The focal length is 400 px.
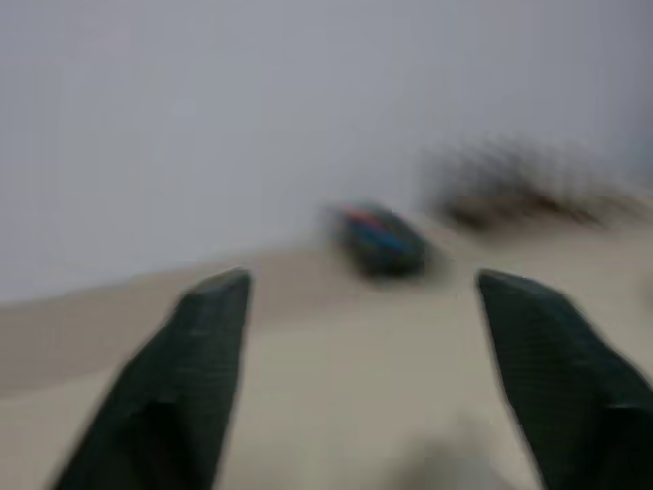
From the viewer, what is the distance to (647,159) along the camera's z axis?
84.1 cm

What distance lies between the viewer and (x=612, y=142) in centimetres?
80.2

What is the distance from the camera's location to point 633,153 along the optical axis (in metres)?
0.825

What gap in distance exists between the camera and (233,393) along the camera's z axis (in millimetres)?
84

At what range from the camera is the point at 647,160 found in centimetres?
84.2

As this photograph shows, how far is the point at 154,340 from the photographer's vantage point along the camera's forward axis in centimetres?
6.8

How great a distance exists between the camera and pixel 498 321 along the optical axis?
0.094 meters

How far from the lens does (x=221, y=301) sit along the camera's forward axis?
7.8 cm

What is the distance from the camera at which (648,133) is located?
2.698 feet
